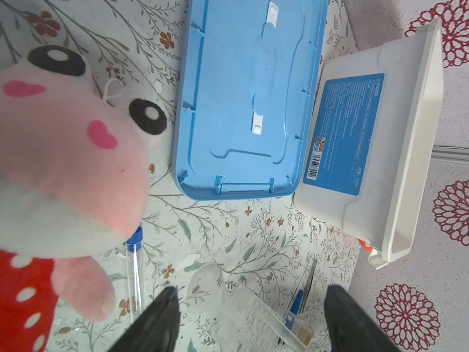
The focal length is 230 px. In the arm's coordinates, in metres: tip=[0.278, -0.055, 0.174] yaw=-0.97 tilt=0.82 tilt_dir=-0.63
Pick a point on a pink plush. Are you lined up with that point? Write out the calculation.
Pink plush: pixel (50, 150)
Where the gripper would land if lowered vertically: (119, 197)
Error right in the picture ≈ -0.048 m
Error up in the picture ≈ 0.056 m
Picture right, in the arm's axes = (cos(yaw), sin(yaw)) = (cos(-0.97), sin(-0.97)) = (0.565, -0.825)
Picture up, in the arm's axes = (-sin(yaw), cos(yaw)) = (0.825, 0.565)
Move = error right * picture right + error up * picture up = -0.048 * (0.565, -0.825) + 0.056 * (0.825, 0.565) = (0.019, 0.071) m
Goal = tip + move = (0.278, -0.055) + (0.019, 0.071) = (0.297, 0.016) m
Distance to move = sqrt(0.019^2 + 0.071^2) = 0.073 m
Lined up (within 0.02 m)? 0.073 >= 0.02, so no
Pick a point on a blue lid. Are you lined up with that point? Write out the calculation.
Blue lid: pixel (257, 10)
Where the gripper would land if lowered vertically: (119, 197)
Error right in the picture ≈ 0.179 m
Error up in the picture ≈ 0.192 m
Picture right, in the arm's axes = (cos(yaw), sin(yaw)) = (cos(-0.97), sin(-0.97)) = (0.565, -0.825)
Picture up, in the arm's axes = (-sin(yaw), cos(yaw)) = (0.825, 0.565)
Move = error right * picture right + error up * picture up = 0.179 * (0.565, -0.825) + 0.192 * (0.825, 0.565) = (0.260, -0.039) m
Goal = tip + move = (0.278, -0.055) + (0.260, -0.039) = (0.538, -0.094) m
Distance to move = sqrt(0.260^2 + (-0.039)^2) = 0.263 m
Lined up (within 0.02 m)? 0.263 >= 0.02, so no
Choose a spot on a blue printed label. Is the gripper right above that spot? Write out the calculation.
Blue printed label: pixel (345, 122)
Where the gripper would land if lowered vertically: (119, 197)
Error right in the picture ≈ 0.323 m
Error up in the picture ≈ 0.059 m
Picture right, in the arm's axes = (cos(yaw), sin(yaw)) = (cos(-0.97), sin(-0.97)) = (0.565, -0.825)
Picture up, in the arm's axes = (-sin(yaw), cos(yaw)) = (0.825, 0.565)
Move = error right * picture right + error up * picture up = 0.323 * (0.565, -0.825) + 0.059 * (0.825, 0.565) = (0.231, -0.233) m
Goal = tip + move = (0.278, -0.055) + (0.231, -0.233) = (0.509, -0.288) m
Distance to move = sqrt(0.231^2 + (-0.233)^2) = 0.328 m
Lined up (within 0.02 m)? 0.328 >= 0.02, so no
